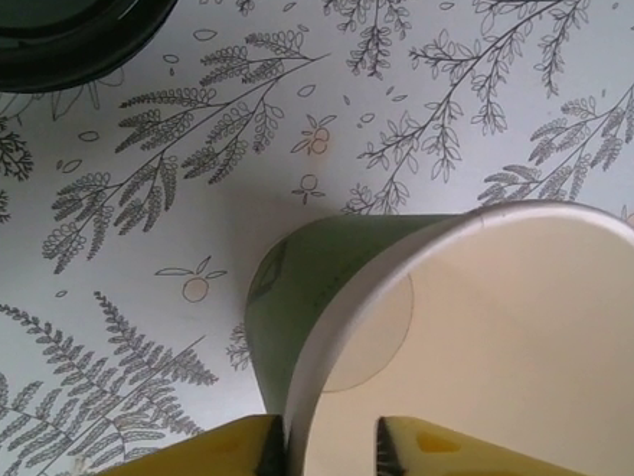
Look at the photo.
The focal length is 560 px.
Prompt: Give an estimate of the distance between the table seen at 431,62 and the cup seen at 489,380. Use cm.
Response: 11.2cm

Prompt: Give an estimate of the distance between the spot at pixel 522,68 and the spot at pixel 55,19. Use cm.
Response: 16.1cm

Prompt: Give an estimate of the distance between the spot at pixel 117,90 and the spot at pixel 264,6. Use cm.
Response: 5.4cm

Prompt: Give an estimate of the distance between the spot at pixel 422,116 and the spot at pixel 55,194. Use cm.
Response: 12.6cm

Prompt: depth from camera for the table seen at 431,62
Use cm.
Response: 20.1cm

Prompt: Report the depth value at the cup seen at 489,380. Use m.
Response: 0.156m

